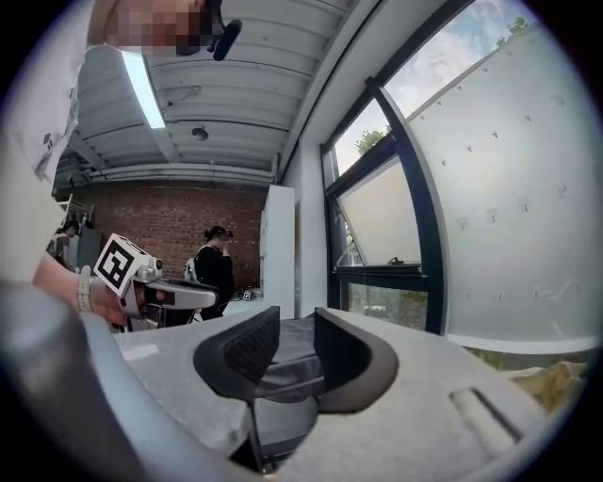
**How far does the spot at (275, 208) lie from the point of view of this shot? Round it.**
1.3 m.

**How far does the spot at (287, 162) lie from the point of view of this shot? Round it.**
2.0 m.

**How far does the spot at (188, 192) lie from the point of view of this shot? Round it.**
1.9 m.

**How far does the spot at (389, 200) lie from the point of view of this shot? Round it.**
0.9 m.

